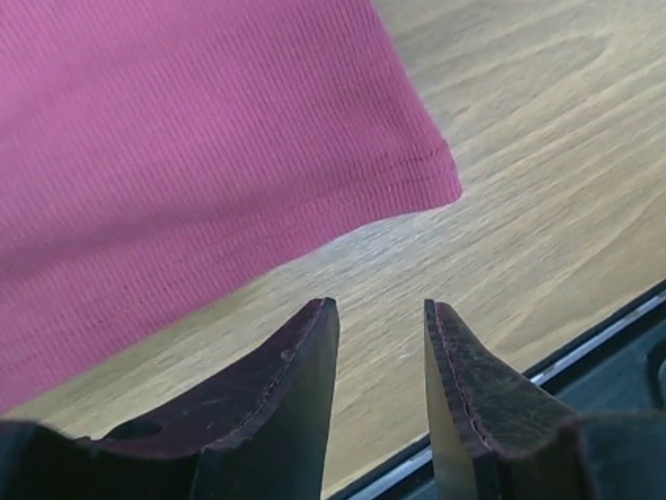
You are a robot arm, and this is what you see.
1. Compared with the jaws, is the ribbed cloth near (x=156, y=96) on the left or the right?
left
2. Project the fingertip-to-ribbed cloth vector onto the approach axis: how long is it? Use cm.
around 5.8 centimetres
